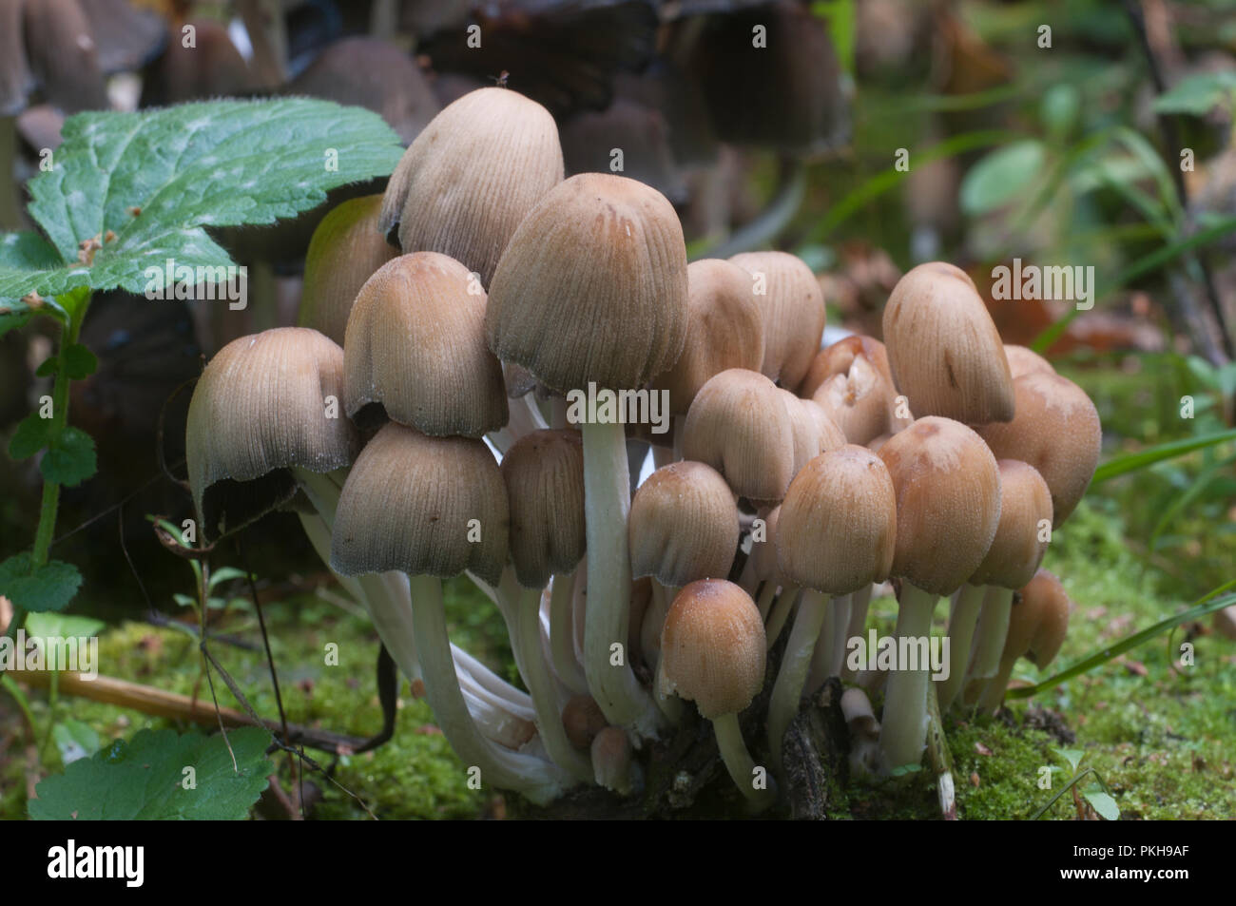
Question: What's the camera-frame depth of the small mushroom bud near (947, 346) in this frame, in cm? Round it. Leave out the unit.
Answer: 25

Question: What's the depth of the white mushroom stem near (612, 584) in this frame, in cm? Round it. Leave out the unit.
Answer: 25

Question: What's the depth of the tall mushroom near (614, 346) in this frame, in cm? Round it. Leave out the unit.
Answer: 23

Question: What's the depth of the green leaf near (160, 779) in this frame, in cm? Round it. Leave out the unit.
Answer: 25

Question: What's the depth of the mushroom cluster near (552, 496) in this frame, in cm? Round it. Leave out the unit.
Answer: 24

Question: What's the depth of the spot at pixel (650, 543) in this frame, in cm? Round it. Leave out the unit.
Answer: 24

